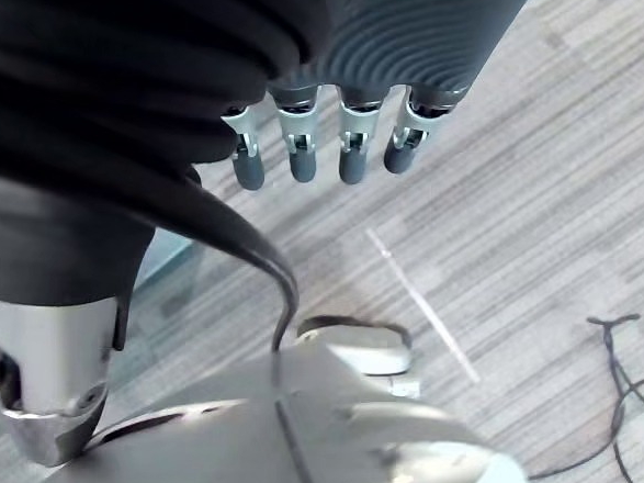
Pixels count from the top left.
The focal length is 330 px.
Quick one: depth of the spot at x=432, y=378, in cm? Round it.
54
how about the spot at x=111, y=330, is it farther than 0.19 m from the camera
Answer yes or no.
no
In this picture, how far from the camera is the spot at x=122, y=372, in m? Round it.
0.62
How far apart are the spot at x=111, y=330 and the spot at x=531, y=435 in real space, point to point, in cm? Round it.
62
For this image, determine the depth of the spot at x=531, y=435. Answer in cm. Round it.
50
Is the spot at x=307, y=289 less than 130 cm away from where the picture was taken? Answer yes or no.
yes
